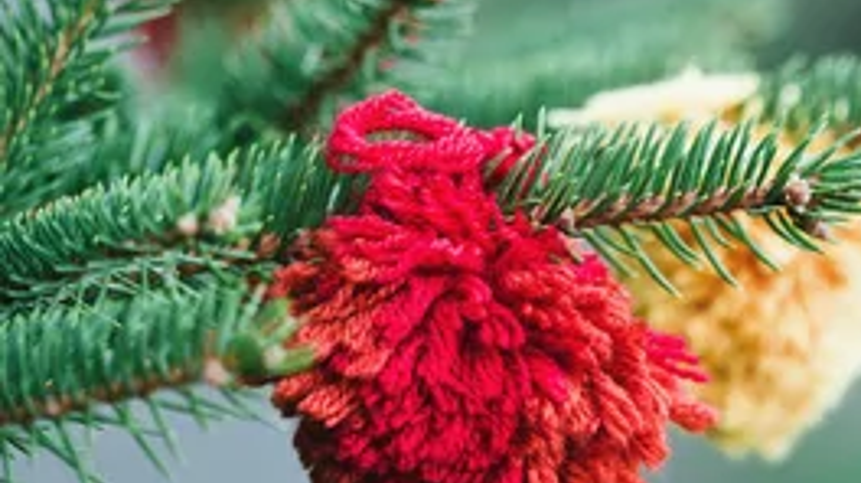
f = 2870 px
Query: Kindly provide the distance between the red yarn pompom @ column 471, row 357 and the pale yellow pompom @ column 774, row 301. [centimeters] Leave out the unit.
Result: 6.5
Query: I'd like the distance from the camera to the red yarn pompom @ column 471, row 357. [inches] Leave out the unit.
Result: 16.8
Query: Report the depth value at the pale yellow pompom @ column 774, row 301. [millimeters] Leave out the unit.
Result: 470
